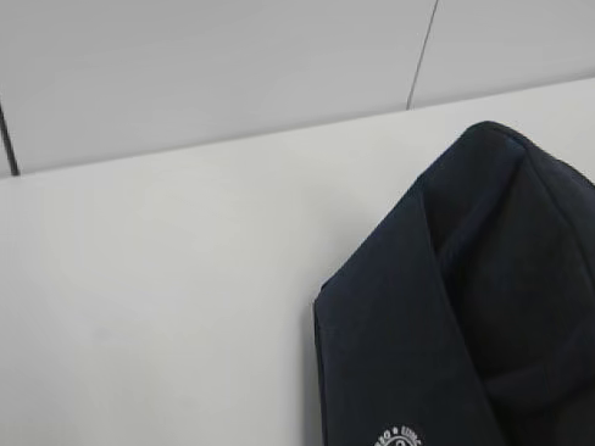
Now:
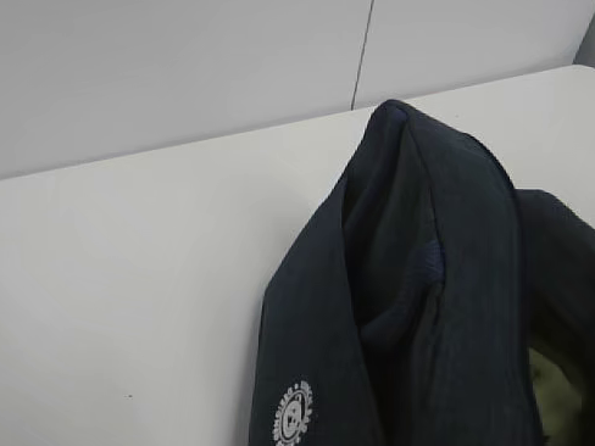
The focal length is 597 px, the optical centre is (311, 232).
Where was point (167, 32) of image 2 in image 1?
[229, 28]
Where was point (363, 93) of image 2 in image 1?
[421, 93]
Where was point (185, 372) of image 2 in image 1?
[235, 377]
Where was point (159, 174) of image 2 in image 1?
[213, 171]
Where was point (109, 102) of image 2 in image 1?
[167, 96]
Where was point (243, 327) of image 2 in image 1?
[292, 334]
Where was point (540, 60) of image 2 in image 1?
out of view
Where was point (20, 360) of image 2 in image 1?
[75, 353]
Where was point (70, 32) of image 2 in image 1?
[135, 26]
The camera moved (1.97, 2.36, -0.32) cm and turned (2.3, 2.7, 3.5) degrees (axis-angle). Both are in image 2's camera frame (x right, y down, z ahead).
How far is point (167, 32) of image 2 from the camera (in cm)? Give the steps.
Match in image 1: (229, 28)
Lens distortion: small
With the camera's turn undone = (229, 28) rotated by (-2.3, -2.7, -3.5) degrees = (190, 59)
Disparity in y = 59 - 32 = 27 px
Pixels from centre = 59 - 232 = -173 px
Depth = (focal length * move down - pixels from centre * move ahead) / disparity = (597 * 2.36 - (-173) * (-0.32)) / 27 = (1408.92 - 55.36) / 27 = 1353.56 / 27 = 50.1 cm
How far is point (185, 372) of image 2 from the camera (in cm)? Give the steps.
Match in image 1: (235, 377)
Lens distortion: small
With the camera's turn undone = (235, 377) rotated by (-2.3, -2.7, -3.5) degrees = (215, 409)
Disparity in y = 409 - 372 = 37 px
Pixels from centre = 409 - 232 = 177 px
Depth = (focal length * move down - pixels from centre * move ahead) / disparity = (597 * 2.36 - 177 * (-0.32)) / 37 = (1408.92 - (-56.64)) / 37 = 1465.56 / 37 = 39.6 cm
